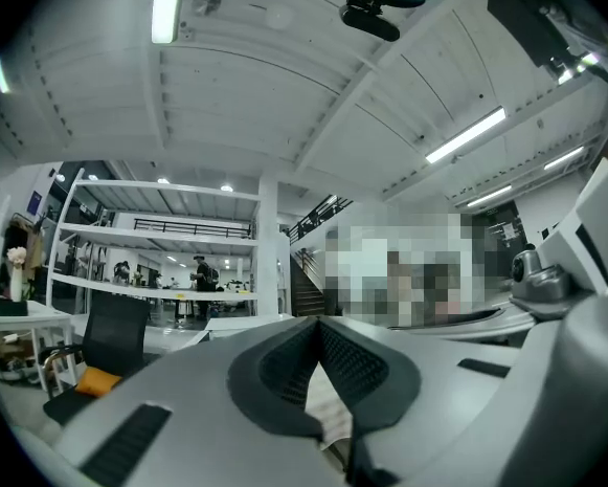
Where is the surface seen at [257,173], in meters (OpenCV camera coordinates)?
(-0.665, -0.996, 2.107)

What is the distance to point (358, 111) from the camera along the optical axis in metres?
1.424

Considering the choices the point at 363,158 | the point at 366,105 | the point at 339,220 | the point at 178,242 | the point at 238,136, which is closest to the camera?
the point at 178,242

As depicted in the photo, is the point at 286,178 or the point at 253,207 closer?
the point at 253,207

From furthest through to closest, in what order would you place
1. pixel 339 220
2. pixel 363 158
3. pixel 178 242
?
pixel 339 220
pixel 363 158
pixel 178 242

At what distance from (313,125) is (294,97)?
0.416 m

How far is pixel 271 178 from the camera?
1.997m

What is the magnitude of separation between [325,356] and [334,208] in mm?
4972

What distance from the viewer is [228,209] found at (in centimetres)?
155.5

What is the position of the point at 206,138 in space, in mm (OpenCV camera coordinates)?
(-1298, -1359, 1680)

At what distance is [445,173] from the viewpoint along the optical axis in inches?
88.45

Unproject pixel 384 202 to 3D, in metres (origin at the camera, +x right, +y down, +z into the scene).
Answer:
(1.736, -0.889, 3.096)

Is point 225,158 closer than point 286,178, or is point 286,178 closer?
point 225,158

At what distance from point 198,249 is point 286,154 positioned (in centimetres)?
171.6

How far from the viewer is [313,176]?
2404 millimetres

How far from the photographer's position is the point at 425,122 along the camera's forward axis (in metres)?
1.382

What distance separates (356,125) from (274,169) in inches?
48.86

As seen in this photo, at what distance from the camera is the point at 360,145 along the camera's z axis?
1922 millimetres

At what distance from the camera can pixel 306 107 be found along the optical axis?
142.0 centimetres

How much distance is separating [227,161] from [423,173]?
10.440 feet

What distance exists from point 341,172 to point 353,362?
282.8 centimetres

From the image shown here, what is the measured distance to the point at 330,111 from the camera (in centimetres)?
141.8

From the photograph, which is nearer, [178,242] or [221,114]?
[178,242]
